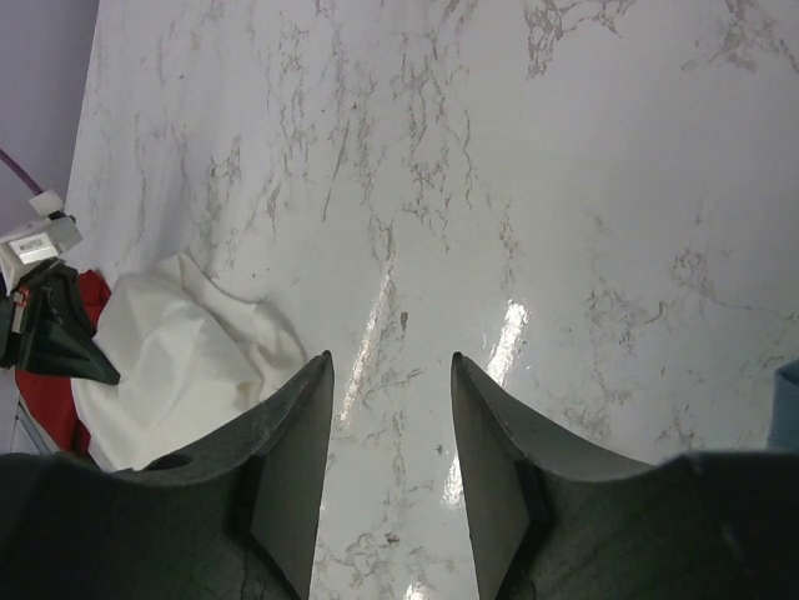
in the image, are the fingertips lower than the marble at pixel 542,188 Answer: Yes.
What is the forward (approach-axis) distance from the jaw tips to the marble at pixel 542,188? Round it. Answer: 0.17 metres.
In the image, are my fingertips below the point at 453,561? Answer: No.
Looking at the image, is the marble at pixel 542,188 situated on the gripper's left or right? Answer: Right.
